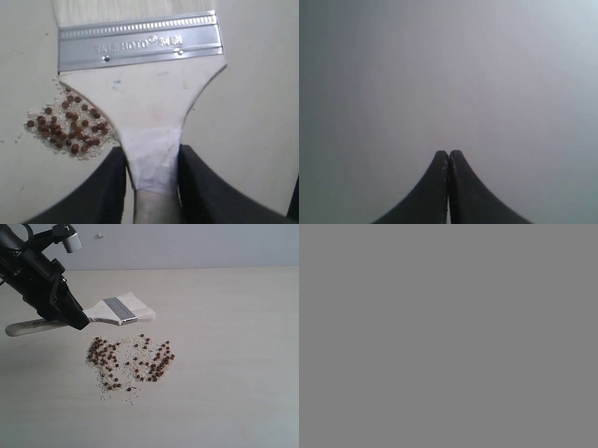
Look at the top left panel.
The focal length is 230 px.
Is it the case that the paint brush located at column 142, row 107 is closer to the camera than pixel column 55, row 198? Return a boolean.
True

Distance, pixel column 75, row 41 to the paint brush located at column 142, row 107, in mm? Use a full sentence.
Measured in 3D, the distance from pixel column 75, row 41 to the paint brush located at column 142, row 107 is 44 mm.

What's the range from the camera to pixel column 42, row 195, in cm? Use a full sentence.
The z-distance from the camera to pixel column 42, row 195 is 26.7 cm.

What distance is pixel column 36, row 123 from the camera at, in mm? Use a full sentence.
Pixel column 36, row 123 has a depth from the camera of 275 mm.

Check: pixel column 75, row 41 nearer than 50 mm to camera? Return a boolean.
False

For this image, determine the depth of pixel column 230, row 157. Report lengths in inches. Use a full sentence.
Pixel column 230, row 157 sits 12.3 in from the camera.

